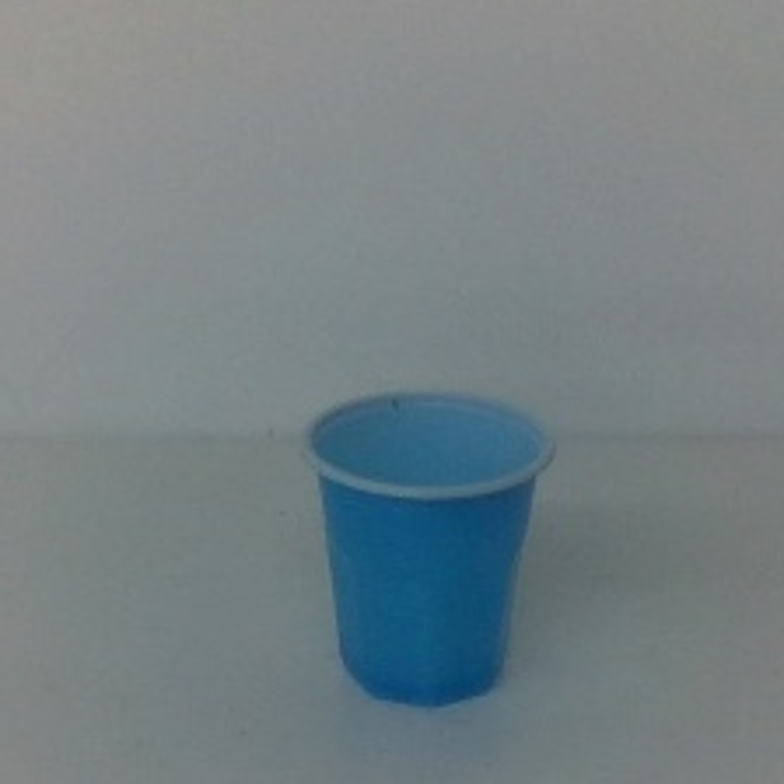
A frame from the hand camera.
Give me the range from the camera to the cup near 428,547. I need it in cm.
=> It's 43.0 cm away.
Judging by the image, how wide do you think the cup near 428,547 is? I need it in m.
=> About 0.054 m, judging by the image.
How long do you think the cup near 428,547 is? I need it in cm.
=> It's 9.3 cm long.
